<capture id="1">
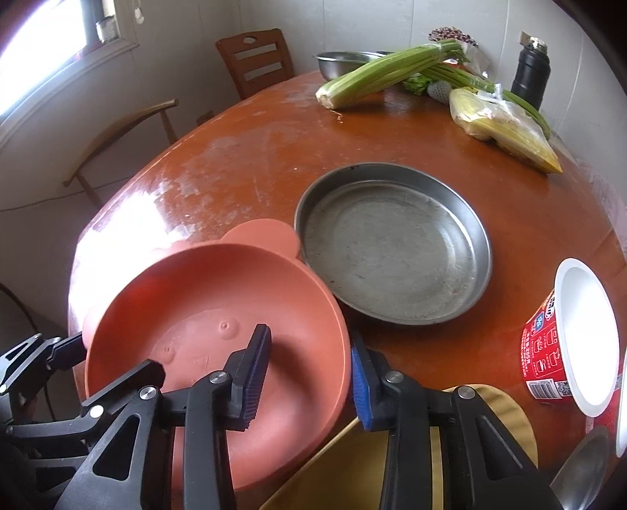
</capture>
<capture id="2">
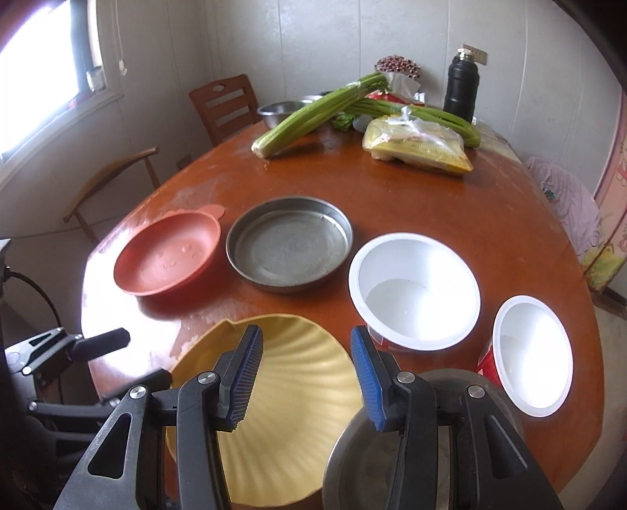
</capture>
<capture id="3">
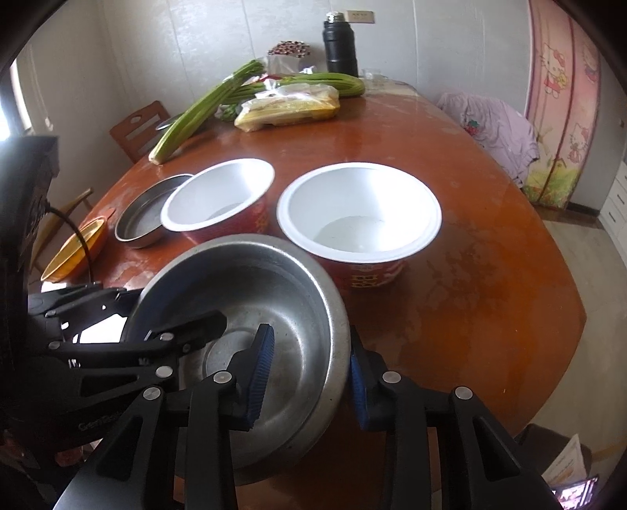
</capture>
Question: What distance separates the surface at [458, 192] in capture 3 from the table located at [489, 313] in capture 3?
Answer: ~15.7 cm

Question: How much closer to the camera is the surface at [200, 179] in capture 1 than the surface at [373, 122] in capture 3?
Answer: 17.6 cm

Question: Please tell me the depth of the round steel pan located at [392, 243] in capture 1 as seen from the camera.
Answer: ~16.3 cm

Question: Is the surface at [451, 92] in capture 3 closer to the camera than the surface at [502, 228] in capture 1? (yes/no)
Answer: no

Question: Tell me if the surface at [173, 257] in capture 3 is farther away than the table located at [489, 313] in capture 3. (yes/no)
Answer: yes

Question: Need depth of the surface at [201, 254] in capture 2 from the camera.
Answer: ~27.0 cm

